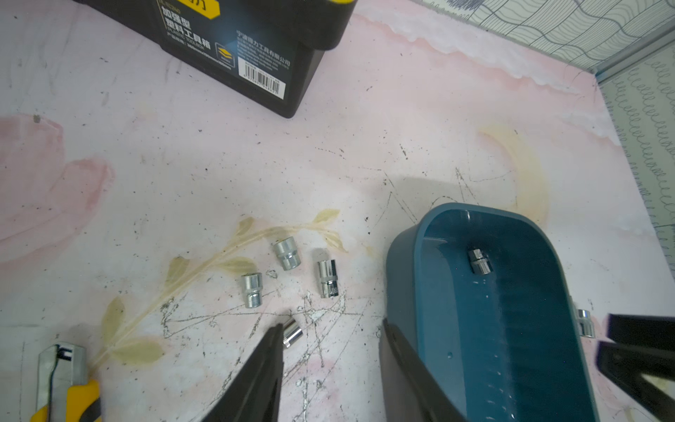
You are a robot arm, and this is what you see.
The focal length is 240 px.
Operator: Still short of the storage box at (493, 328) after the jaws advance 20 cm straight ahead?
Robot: no
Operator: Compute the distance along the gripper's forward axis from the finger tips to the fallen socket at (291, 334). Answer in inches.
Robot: 2.5 in
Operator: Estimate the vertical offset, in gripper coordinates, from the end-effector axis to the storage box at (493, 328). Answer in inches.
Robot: 5.3 in down
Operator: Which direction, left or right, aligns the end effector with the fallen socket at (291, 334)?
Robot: left
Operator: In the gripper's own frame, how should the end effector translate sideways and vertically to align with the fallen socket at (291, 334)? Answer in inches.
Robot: 1.3 in to the left and 3.3 in down
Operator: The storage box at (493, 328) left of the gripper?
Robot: no
